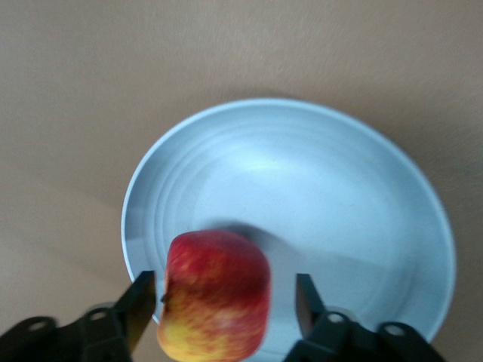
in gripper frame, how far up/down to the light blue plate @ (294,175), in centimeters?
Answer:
up 6.6 centimeters
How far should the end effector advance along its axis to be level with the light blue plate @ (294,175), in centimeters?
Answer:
1.5 centimeters
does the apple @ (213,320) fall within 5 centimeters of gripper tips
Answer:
yes
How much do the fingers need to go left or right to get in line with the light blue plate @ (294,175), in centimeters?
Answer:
right 4.0 centimeters
